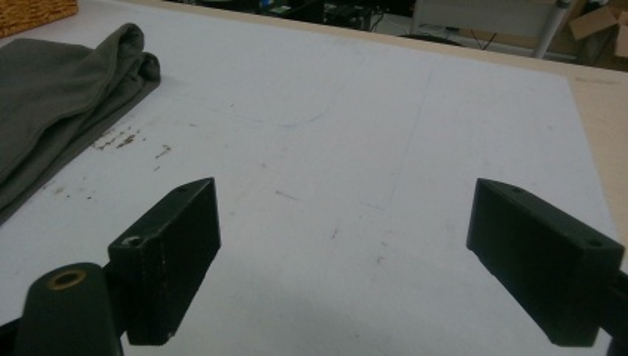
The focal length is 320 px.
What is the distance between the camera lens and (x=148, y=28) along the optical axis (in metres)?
0.41

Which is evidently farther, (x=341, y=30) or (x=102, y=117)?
(x=341, y=30)

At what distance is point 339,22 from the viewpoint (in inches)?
58.14

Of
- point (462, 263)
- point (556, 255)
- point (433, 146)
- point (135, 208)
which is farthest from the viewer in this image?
point (433, 146)

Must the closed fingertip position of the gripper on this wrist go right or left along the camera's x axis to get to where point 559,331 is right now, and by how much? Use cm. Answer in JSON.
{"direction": "right", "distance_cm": 4.5}

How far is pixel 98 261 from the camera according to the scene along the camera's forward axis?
0.529 feet

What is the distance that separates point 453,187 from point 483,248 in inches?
4.56

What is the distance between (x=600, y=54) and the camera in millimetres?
1570

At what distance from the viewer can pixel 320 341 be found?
0.443 feet

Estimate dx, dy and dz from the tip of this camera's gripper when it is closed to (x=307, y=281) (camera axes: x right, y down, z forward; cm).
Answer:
(-1.2, 4.4, 4.3)

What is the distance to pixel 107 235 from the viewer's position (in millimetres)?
173

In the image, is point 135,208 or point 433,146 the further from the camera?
point 433,146

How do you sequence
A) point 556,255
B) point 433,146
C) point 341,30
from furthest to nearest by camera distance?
point 341,30
point 433,146
point 556,255

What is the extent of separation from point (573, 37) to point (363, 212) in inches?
88.26

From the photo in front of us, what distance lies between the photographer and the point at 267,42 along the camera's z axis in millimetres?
375

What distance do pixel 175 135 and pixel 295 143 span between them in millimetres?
90

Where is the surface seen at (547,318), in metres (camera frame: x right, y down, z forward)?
(0.053, 0.032, 0.072)

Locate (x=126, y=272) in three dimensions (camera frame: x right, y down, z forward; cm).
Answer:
(-3.8, 1.9, 6.5)

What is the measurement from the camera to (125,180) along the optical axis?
0.672ft

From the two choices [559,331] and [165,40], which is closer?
[559,331]

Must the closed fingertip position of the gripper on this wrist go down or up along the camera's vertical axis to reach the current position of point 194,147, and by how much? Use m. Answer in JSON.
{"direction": "up", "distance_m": 0.028}

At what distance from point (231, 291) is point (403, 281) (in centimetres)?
8.2

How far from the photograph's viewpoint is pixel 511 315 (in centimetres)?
14.3

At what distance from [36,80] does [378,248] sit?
12.79 inches

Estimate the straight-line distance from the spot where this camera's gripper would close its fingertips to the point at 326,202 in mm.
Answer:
80

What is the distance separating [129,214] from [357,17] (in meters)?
1.56

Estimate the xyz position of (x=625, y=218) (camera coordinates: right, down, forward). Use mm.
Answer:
(182, 24, 186)
